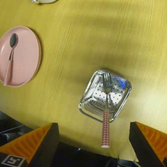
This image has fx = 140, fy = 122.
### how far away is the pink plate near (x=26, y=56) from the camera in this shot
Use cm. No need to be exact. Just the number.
42

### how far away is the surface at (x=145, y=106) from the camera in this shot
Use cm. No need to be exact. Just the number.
32

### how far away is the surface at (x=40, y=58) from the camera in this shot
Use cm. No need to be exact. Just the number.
39

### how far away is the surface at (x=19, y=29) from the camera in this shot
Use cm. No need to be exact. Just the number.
41

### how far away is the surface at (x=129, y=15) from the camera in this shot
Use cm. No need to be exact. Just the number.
33

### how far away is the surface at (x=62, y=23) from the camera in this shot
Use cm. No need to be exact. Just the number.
39

